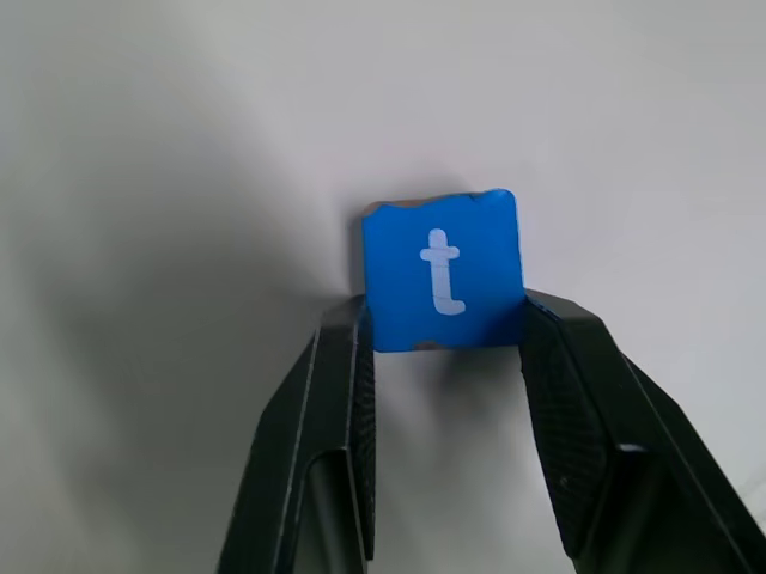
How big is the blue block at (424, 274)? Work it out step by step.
Physical size ≈ 3.1 cm
Edge pixels: (365, 280), (520, 265)
Apparent size = √((520 - 365)² + (280 - 265)²) = 156 px
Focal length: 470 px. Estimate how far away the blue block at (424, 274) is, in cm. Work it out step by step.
Depth = focal length × physical size / apparent size = 470 × 3.1 / 156 = 9.3 cm
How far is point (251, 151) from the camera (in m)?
0.111
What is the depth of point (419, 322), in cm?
9.7
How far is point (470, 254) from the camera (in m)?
0.094
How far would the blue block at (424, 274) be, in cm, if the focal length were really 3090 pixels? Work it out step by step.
Depth = focal length × physical size / apparent size = 3090 × 3.1 / 156 = 61.4 cm
